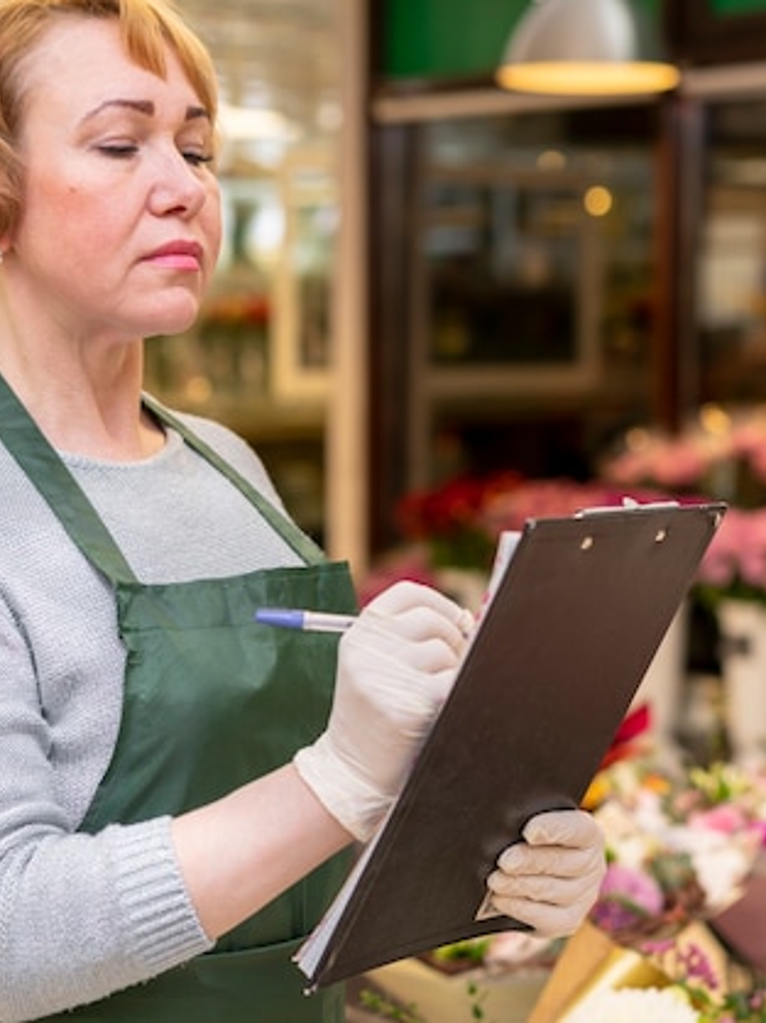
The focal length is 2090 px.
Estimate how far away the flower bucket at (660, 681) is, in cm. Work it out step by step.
Opposite edges: (683, 599), (658, 744)
Physical span ≈ 34.5 cm
Span in the image = √((683 - 658)² + (744 - 599)²) = 147 px
Distance = focal length · physical span / span in the image = 2090 · 34.5 / 147 = 490.5 cm
